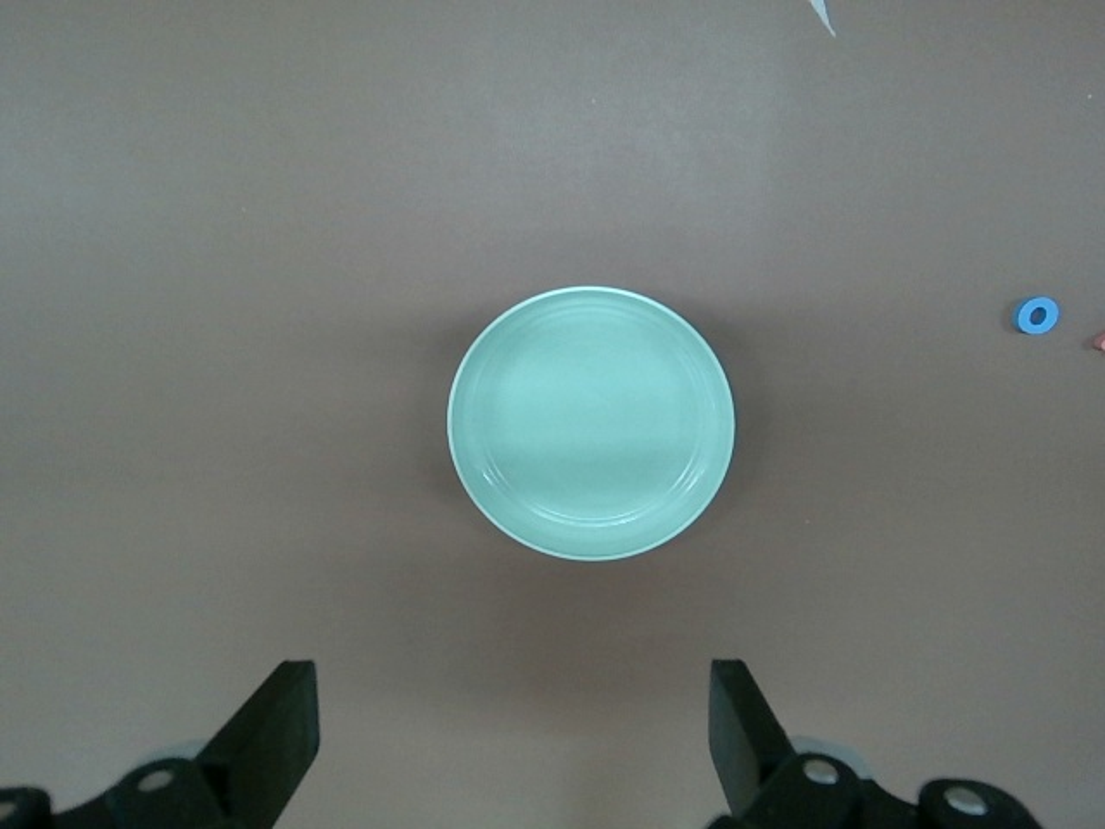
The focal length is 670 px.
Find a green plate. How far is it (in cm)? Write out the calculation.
Position in the image: (593, 418)
Opposite edges: (463, 359), (717, 486)
Size in pixels = sqrt((717 - 463)^2 + (486 - 359)^2) = 284 px
Real size: about 19.6 cm
Distance from the camera = focal length * real size / size in pixels = 670 * 19.6 / 284 = 46.2 cm
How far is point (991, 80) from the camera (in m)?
0.406
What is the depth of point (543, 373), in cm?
47.3
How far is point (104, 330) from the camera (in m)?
0.490
